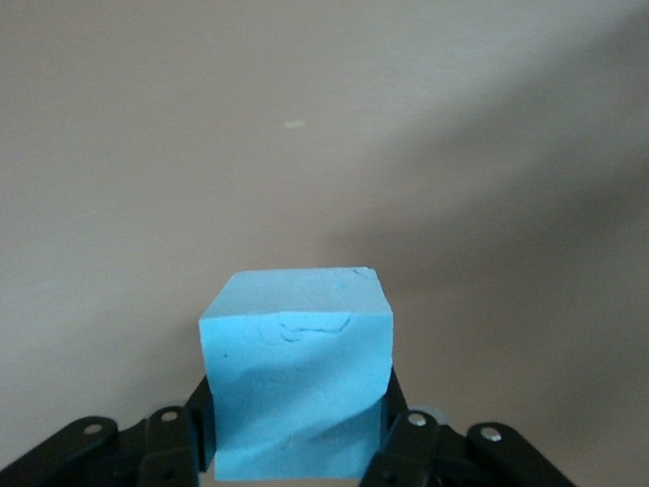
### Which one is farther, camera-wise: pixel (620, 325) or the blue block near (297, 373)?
pixel (620, 325)

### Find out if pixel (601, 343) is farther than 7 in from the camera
yes

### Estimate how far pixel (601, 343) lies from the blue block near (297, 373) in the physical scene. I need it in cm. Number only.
28.1

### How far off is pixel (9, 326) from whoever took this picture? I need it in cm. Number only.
26.0

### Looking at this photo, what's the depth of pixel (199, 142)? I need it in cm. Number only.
26.2

